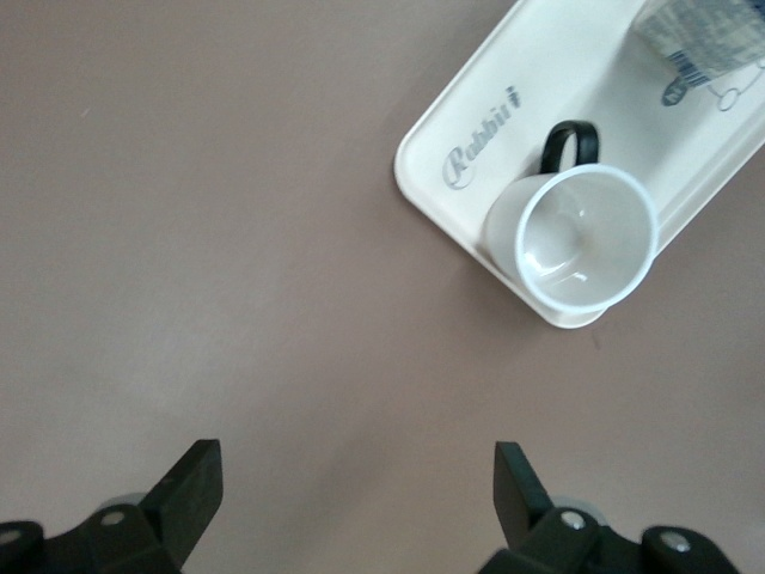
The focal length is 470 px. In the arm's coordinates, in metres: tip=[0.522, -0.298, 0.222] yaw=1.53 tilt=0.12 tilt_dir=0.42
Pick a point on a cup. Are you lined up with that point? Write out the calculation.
Cup: at (571, 233)
Spot straight below the gripper: (358, 313)
Gap right in the image ≈ 0.179 m
Gap up in the image ≈ 0.061 m
Image right, in the arm's axes = (cos(yaw), sin(yaw)) = (cos(1.53), sin(1.53)) = (0.041, 0.999)
Image up, in the arm's axes = (-sin(yaw), cos(yaw)) = (-0.999, 0.041)
Move = gap right × image right + gap up × image up = 0.179 × (0.041, 0.999) + 0.061 × (-0.999, 0.041) = (-0.054, 0.181) m
Target = tip + move = (0.522, -0.298) + (-0.054, 0.181) = (0.468, -0.117) m
Distance to move = √((-0.054)² + 0.181²) = 0.189 m
Lined up (within 0.02 m)? 0.189 ≥ 0.02, so no
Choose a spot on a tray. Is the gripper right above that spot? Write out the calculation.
Tray: at (558, 60)
Spot straight below the gripper: (358, 313)
Gap right in the image ≈ 0.159 m
Gap up in the image ≈ 0.195 m
Image right, in the arm's axes = (cos(yaw), sin(yaw)) = (cos(1.53), sin(1.53)) = (0.041, 0.999)
Image up, in the arm's axes = (-sin(yaw), cos(yaw)) = (-0.999, 0.041)
Move = gap right × image right + gap up × image up = 0.159 × (0.041, 0.999) + 0.195 × (-0.999, 0.041) = (-0.188, 0.167) m
Target = tip + move = (0.522, -0.298) + (-0.188, 0.167) = (0.334, -0.131) m
Distance to move = √((-0.188)² + 0.167²) = 0.251 m
Lined up (within 0.02 m)? 0.251 ≥ 0.02, so no
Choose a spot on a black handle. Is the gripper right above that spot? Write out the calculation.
Black handle: at (586, 132)
Spot straight below the gripper: (358, 313)
Gap right in the image ≈ 0.151 m
Gap up in the image ≈ 0.132 m
Image right, in the arm's axes = (cos(yaw), sin(yaw)) = (cos(1.53), sin(1.53)) = (0.041, 0.999)
Image up, in the arm's axes = (-sin(yaw), cos(yaw)) = (-0.999, 0.041)
Move = gap right × image right + gap up × image up = 0.151 × (0.041, 0.999) + 0.132 × (-0.999, 0.041) = (-0.126, 0.156) m
Target = tip + move = (0.522, -0.298) + (-0.126, 0.156) = (0.396, -0.142) m
Distance to move = √((-0.126)² + 0.156²) = 0.201 m
Lined up (within 0.02 m)? 0.201 ≥ 0.02, so no
